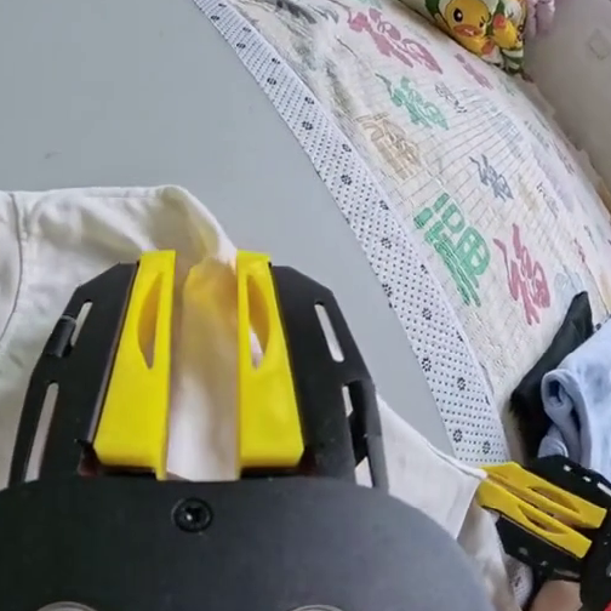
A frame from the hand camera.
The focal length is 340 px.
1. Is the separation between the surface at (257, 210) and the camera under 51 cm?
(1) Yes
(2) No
1
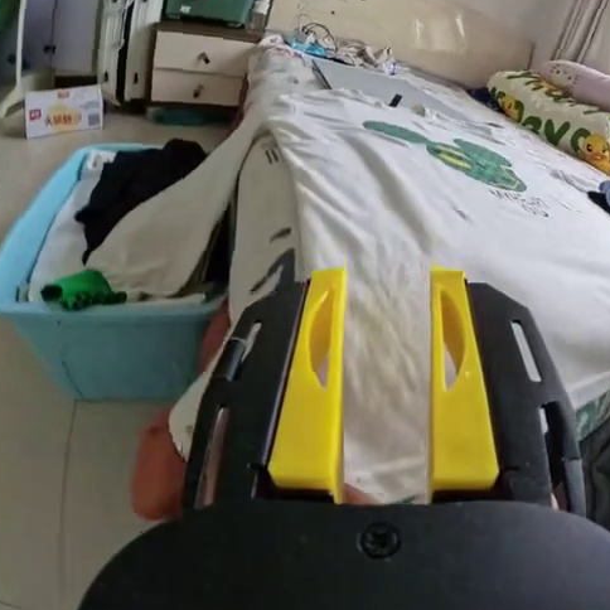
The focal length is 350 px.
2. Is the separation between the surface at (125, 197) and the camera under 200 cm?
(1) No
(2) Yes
2
